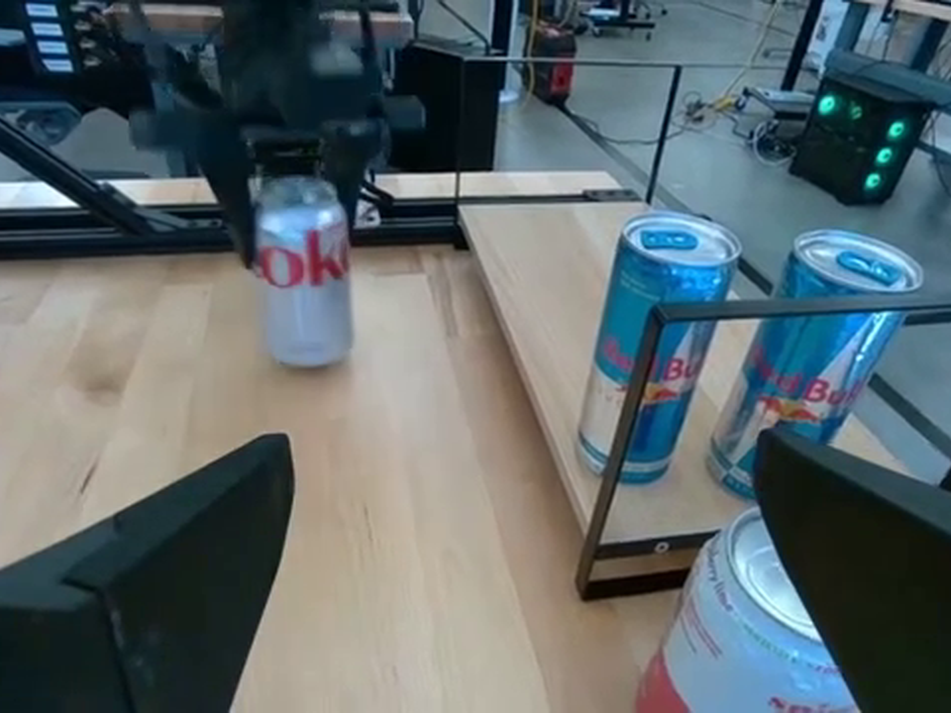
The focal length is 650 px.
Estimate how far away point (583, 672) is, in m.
0.307
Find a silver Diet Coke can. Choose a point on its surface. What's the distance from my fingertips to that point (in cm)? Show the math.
Where the fingertips would meet: pixel (523, 464), depth ≈ 10.9 cm
Silver Diet Coke can: pixel (300, 220), depth ≈ 40.9 cm
Ahead = object depth − fingertip depth = 40.9 − 10.9 = 30.0 cm
Right of the fingertips ≈ -11.2 cm
Down from the fingertips ≈ -10.3 cm
Total distance = √(ahead² + right² + down²) = √(30.0² + (-11.2)² + (-10.3)²) = 33.6 cm
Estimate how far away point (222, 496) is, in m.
0.080
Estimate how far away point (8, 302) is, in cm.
53.7
